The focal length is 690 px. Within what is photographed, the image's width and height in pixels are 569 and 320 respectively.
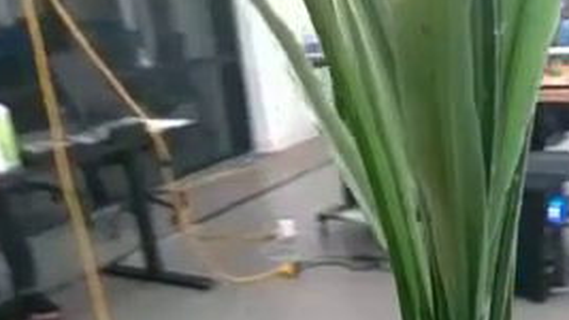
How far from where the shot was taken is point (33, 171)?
8.823 feet

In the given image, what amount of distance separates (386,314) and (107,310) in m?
1.312

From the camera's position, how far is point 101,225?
4344 mm

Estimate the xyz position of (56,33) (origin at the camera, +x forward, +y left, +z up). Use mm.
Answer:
(4280, 1257, 696)

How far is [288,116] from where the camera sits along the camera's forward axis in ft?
20.381

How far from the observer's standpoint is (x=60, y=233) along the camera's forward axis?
432.0 cm

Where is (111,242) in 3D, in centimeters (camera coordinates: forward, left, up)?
(412.4, 96.5, -48.0)

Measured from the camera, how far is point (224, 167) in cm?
572.7

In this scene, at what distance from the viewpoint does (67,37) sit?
14.085 ft

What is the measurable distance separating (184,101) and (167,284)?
239.1cm

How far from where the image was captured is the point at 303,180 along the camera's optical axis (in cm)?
509.2

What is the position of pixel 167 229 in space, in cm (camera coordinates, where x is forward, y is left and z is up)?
(428.2, 68.2, -42.4)

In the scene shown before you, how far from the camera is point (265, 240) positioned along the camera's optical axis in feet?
12.800

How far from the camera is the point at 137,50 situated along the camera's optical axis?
5.264 meters

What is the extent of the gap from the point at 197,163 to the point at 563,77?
335.5cm
